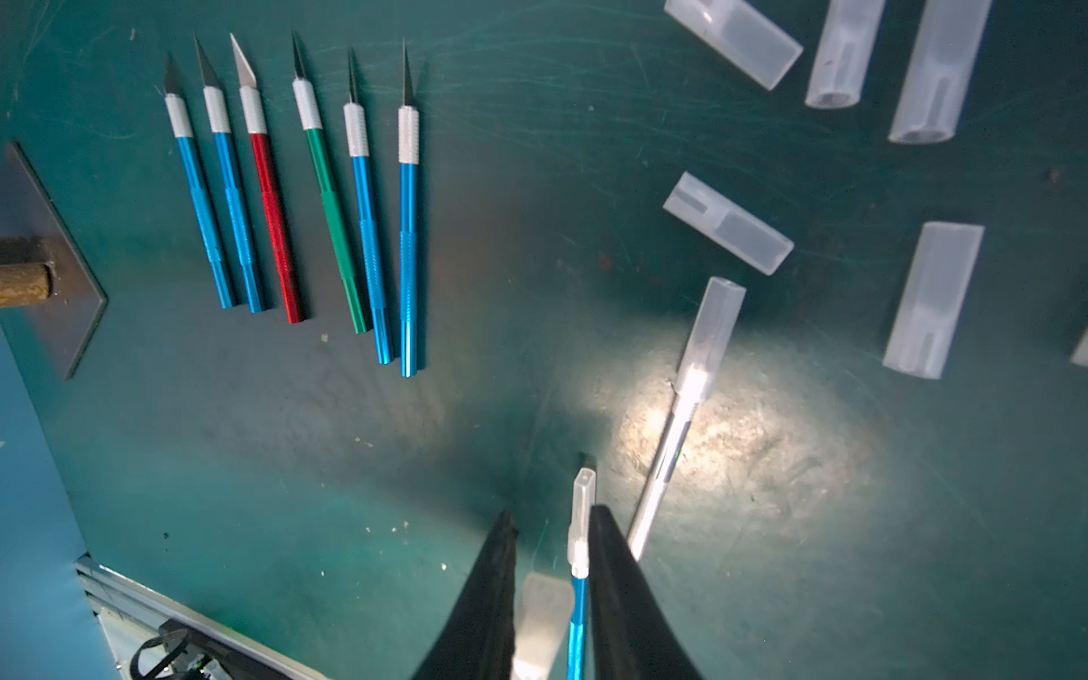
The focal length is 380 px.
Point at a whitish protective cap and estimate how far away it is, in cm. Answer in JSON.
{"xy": [587, 477], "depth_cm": 16.8}
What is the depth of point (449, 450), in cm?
19.8
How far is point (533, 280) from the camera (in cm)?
16.0
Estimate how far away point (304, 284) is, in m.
0.212
